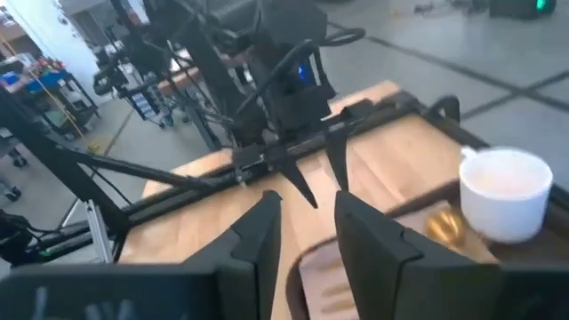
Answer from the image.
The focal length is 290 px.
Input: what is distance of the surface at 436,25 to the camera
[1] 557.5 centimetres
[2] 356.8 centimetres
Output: 2
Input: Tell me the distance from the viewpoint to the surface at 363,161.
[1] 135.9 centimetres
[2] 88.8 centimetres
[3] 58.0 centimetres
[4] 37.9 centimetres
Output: 3
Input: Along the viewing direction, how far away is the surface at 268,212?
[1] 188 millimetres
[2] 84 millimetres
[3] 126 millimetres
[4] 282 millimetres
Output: 2
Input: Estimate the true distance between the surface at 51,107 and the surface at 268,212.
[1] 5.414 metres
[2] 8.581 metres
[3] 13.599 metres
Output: 1
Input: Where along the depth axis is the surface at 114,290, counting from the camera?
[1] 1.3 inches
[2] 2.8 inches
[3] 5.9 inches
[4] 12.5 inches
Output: 1
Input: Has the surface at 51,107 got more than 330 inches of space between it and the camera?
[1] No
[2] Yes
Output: 1
